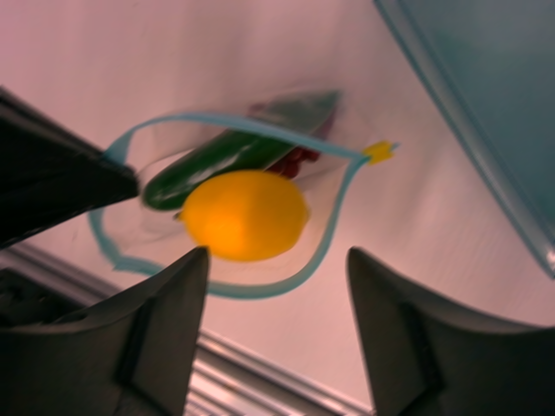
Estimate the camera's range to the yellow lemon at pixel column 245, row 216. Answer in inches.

8.2

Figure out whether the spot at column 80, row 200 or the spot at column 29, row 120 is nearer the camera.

spot at column 29, row 120

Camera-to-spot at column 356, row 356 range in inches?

13.8

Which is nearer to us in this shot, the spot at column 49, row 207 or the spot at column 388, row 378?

spot at column 388, row 378

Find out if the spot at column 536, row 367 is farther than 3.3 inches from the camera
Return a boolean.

False

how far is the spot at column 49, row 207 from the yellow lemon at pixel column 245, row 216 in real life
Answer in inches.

4.0

